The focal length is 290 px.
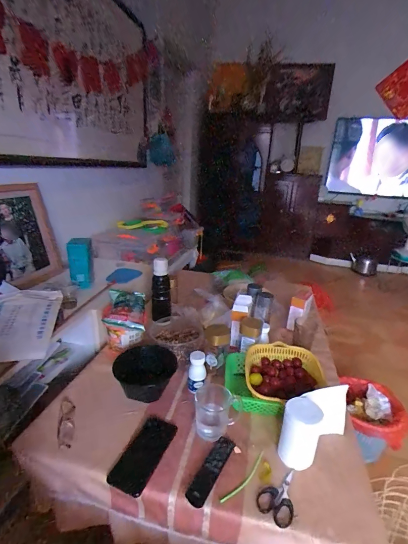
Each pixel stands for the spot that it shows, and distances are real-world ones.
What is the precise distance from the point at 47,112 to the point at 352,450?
1468 millimetres

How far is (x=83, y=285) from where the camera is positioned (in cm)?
110.9

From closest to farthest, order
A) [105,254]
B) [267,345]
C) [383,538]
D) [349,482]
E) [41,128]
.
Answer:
[383,538]
[349,482]
[267,345]
[41,128]
[105,254]

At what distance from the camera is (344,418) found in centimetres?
67.5

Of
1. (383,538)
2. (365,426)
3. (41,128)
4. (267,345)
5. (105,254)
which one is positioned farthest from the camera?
(105,254)

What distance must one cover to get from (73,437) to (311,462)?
513 millimetres

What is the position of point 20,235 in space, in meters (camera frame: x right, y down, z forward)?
(-0.684, -0.137, 1.065)

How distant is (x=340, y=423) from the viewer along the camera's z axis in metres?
0.673

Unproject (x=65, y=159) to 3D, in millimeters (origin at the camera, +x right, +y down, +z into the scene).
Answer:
(-609, -496, 1255)

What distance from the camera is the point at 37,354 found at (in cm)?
68.4

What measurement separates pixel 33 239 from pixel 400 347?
2.072 meters

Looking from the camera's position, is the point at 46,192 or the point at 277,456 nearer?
the point at 277,456

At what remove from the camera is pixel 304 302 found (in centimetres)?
101.5

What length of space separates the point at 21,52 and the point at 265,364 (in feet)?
3.629

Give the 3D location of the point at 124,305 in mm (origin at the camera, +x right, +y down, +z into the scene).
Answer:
(-242, 102, 867)

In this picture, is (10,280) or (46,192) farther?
(46,192)

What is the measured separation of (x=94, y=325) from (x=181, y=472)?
54.6 centimetres

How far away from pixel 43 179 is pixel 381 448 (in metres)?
1.774

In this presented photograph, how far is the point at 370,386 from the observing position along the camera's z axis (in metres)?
1.110

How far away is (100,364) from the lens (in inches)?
32.99

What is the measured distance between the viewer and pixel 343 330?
2022 millimetres

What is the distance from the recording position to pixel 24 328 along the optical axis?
29.20 inches

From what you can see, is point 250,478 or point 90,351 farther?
point 90,351
